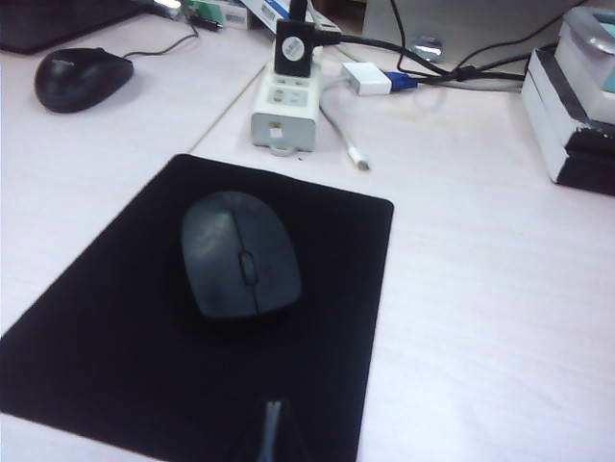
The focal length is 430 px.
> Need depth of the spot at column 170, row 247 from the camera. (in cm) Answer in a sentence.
The spot at column 170, row 247 lies at roughly 27.4 centimeters from the camera.
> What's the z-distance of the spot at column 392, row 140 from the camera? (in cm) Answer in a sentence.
The spot at column 392, row 140 has a depth from the camera of 41.9 centimeters.
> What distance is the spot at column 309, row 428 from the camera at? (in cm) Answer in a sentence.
From where the picture was taken, the spot at column 309, row 428 is about 19.8 centimeters away.
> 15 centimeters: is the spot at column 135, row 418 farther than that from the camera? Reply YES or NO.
YES
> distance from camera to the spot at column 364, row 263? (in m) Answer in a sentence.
In camera coordinates, the spot at column 364, row 263 has a depth of 0.283 meters.
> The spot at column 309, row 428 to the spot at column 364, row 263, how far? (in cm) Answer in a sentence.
Taking depth into account, the spot at column 309, row 428 and the spot at column 364, row 263 are 11.5 centimeters apart.
